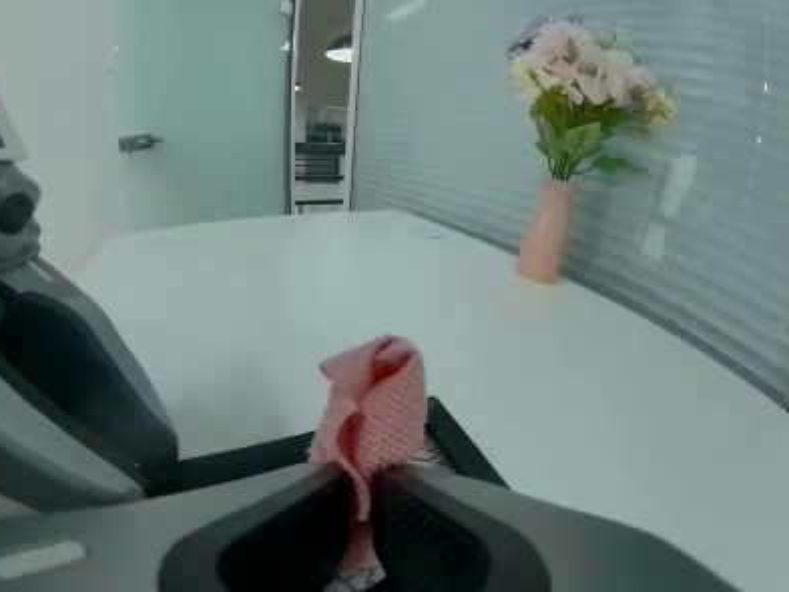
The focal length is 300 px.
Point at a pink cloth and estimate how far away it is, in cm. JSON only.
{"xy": [370, 432], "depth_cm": 10.6}
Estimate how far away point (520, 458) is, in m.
0.139
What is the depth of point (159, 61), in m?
1.058
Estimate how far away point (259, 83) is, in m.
1.331
